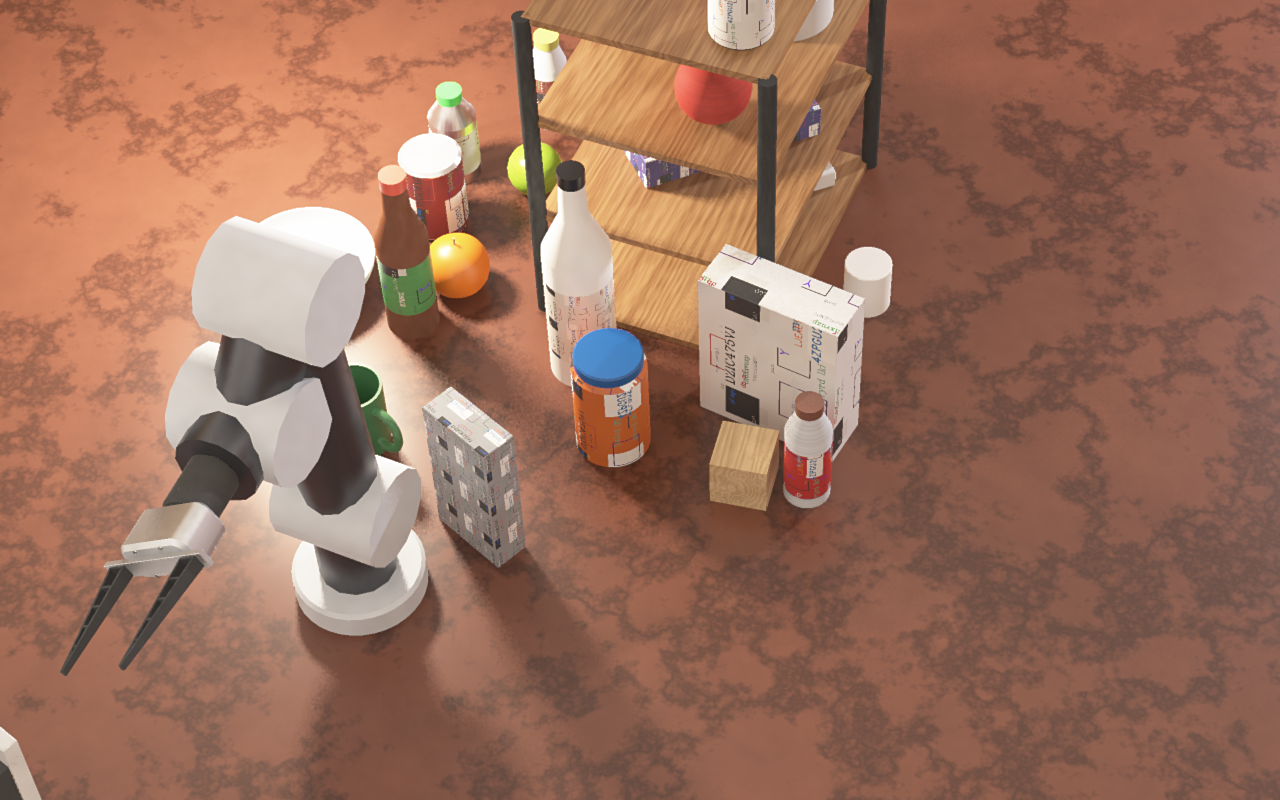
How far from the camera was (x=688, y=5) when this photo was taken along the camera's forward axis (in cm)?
247.5

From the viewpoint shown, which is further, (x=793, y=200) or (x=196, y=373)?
(x=793, y=200)

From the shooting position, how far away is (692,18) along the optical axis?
2462 millimetres

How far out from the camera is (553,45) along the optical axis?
9.515ft

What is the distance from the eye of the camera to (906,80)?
9.938 ft

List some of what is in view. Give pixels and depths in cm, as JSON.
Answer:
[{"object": "jar", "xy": [610, 397], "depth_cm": 254.6}]

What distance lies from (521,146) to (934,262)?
1.666 feet

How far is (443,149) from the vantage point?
2815mm

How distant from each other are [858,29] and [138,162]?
36.09 inches

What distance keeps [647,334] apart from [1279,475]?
712 millimetres

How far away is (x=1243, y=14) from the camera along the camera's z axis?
309.0 cm

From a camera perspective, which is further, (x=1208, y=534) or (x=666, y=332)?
(x=666, y=332)

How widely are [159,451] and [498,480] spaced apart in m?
0.442

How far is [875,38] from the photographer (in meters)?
2.772

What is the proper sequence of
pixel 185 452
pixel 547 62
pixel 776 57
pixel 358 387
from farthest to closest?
pixel 547 62 → pixel 358 387 → pixel 776 57 → pixel 185 452

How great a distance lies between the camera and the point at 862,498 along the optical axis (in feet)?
8.541

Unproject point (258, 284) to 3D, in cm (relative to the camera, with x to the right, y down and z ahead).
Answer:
(-33.1, -10.0, 211.3)

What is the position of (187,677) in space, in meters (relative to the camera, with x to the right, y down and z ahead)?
(-0.461, 0.283, 2.481)
